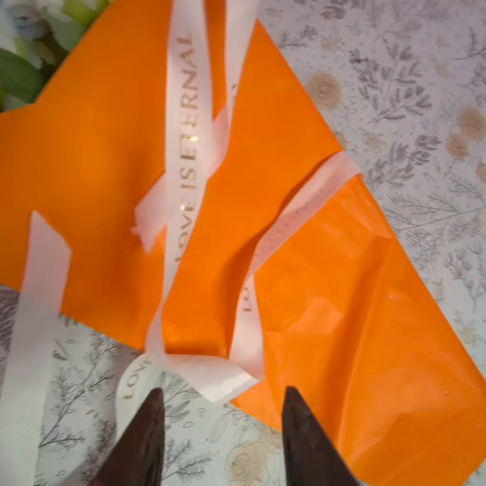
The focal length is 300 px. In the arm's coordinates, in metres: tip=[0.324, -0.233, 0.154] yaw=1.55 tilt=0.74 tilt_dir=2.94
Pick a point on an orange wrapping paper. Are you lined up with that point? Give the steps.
Orange wrapping paper: at (361, 342)
Going straight down, the gripper lands at: (196, 360)
Error right in the image ≈ 0.125 m
Error up in the image ≈ 0.008 m
Image right, in the arm's axes = (cos(yaw), sin(yaw)) = (cos(1.55), sin(1.55)) = (0.021, 1.000)
Image up, in the arm's axes = (-sin(yaw), cos(yaw)) = (-1.000, 0.021)
Move = error right * image right + error up * image up = 0.125 * (0.021, 1.000) + 0.008 * (-1.000, 0.021) = (-0.005, 0.125) m
Goal = tip + move = (0.324, -0.233) + (-0.005, 0.125) = (0.319, -0.108) m
Distance to move = sqrt((-0.005)^2 + 0.125^2) = 0.125 m
Lined up (within 0.02 m)? 0.125 >= 0.02, so no
